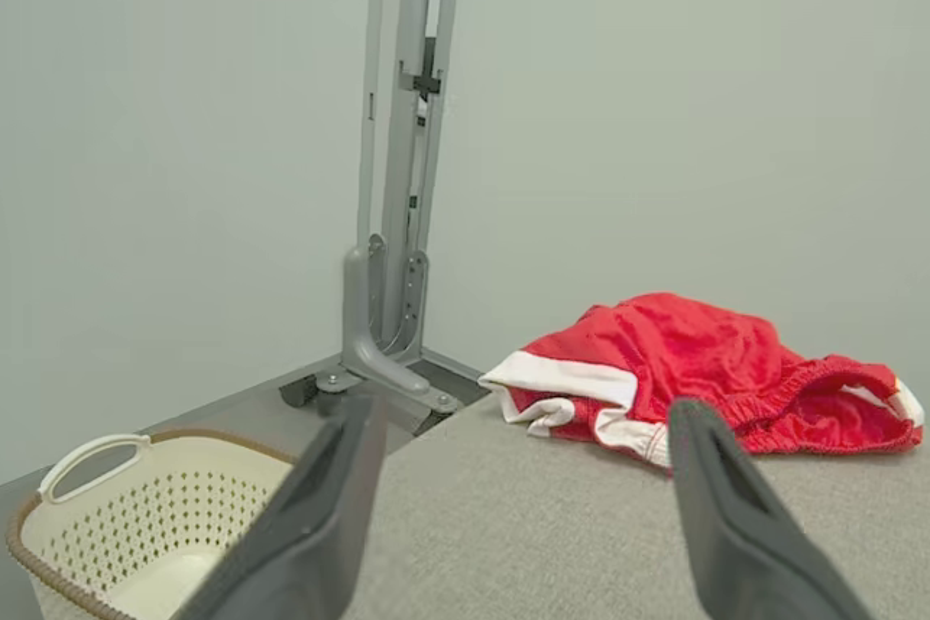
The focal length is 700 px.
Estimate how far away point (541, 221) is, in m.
1.007
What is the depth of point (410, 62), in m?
0.955
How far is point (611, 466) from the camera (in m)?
0.408
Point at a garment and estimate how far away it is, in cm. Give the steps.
Pixel: (654, 350)
Edge pixels: (527, 345), (917, 444)
Apparent size = sqrt((917 - 527)**2 + (444 - 345)**2) = 402 px
Physical size ~ 25.8 cm
Depth = focal length * physical size / apparent size = 700 * 25.8 / 402 = 44.9 cm
